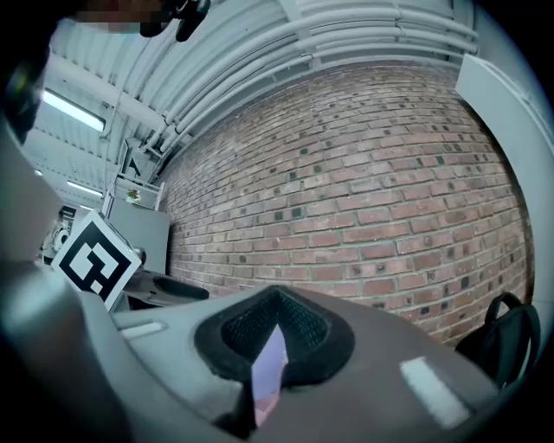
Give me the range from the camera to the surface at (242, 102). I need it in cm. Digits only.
100.0
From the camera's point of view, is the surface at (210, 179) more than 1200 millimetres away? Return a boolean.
false
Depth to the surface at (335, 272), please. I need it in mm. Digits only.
404
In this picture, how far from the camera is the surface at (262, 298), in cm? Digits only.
8.6
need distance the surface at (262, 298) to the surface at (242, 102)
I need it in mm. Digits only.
1570
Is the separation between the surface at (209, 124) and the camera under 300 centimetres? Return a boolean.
true
